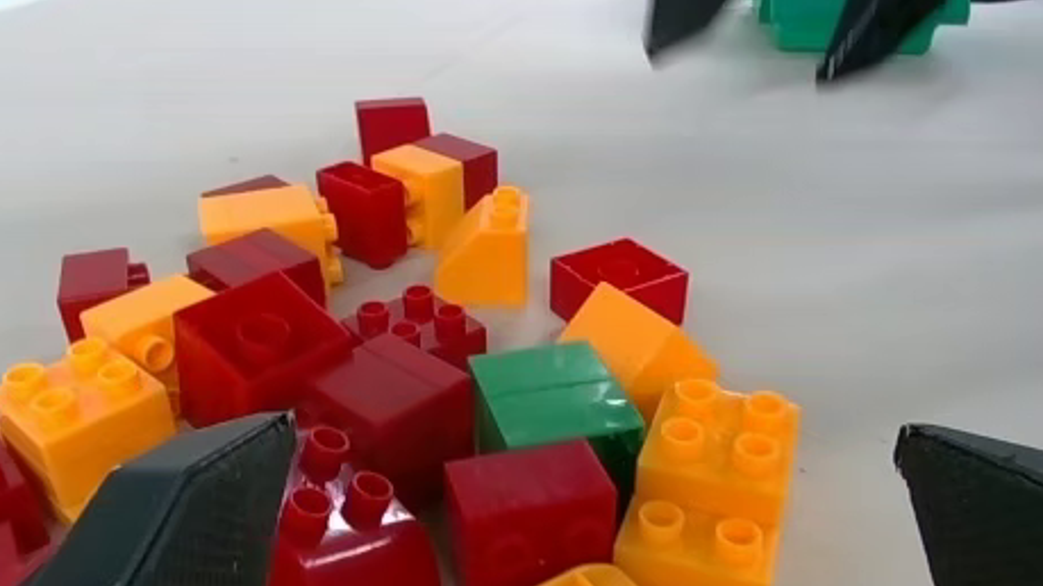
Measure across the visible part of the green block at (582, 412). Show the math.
True span ≈ 4.4 cm
Edges: (473, 376), (642, 432)
Apparent span = √((642 - 473)² + (432 - 376)²) = 178 px
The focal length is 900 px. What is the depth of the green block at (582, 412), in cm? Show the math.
Distance from the camera = focal length · true span / apparent span = 900 · 4.4 / 178 = 22.2 cm
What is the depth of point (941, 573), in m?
0.094
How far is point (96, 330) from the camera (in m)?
0.230
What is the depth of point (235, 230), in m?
0.289
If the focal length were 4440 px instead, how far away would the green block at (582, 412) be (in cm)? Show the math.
Distance from the camera = focal length · true span / apparent span = 4440 · 4.4 / 178 = 109.8 cm
